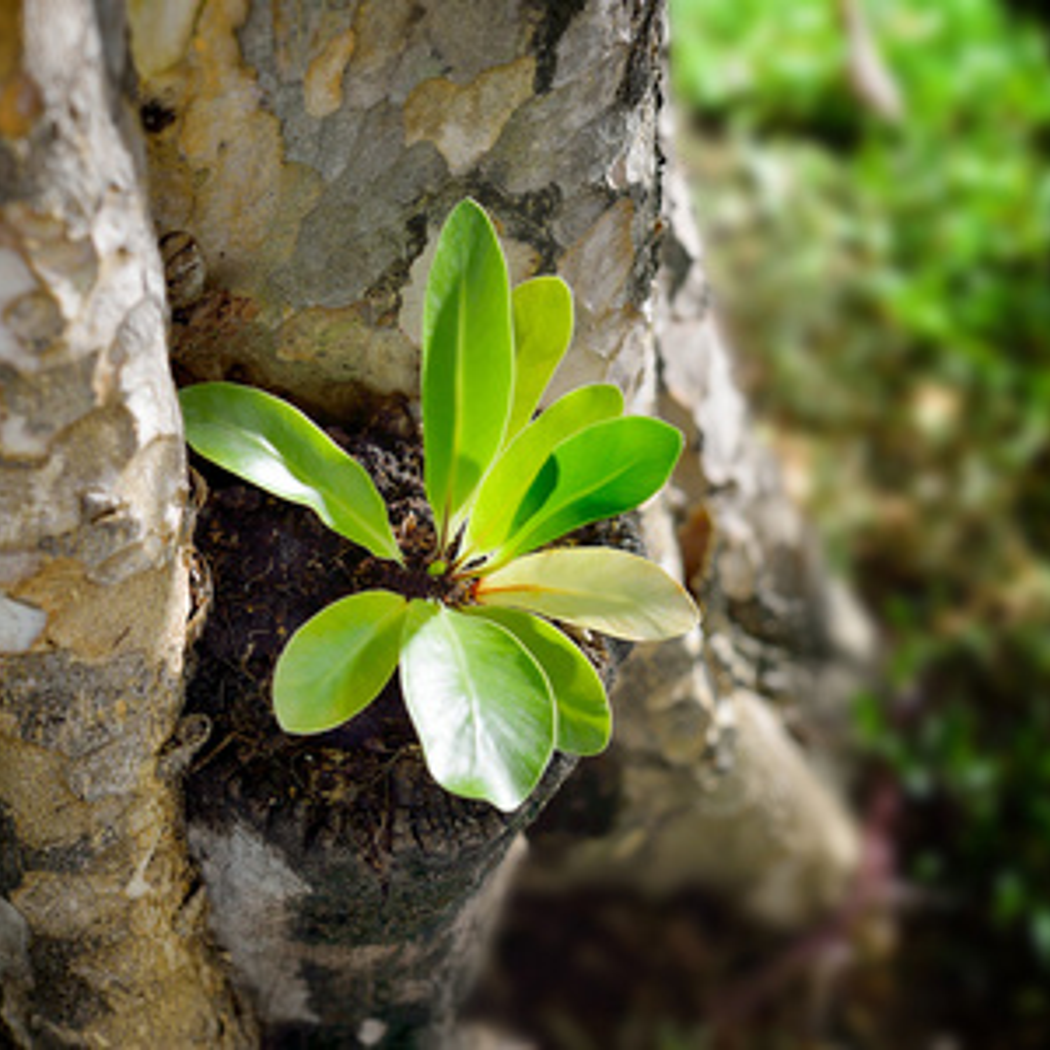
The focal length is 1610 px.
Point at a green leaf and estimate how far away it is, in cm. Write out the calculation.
Pixel: (463, 362)
Edge pixels: (449, 533), (474, 204)
Size in pixels = √((474 − 449)² + (533 − 204)²) = 330 px
Physical size ≈ 7.9 cm
Distance = focal length × physical size / size in pixels = 1610 × 7.9 / 330 = 38.5 cm
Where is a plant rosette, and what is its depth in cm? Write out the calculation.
Pixel: (481, 530)
Edge pixels: (453, 215), (495, 803)
Size in pixels = √((495 − 453)² + (803 − 215)²) = 589 px
Physical size ≈ 14.2 cm
Distance = focal length × physical size / size in pixels = 1610 × 14.2 / 589 = 38.8 cm
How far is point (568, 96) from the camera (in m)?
0.390
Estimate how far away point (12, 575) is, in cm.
35.2
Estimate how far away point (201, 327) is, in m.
0.403
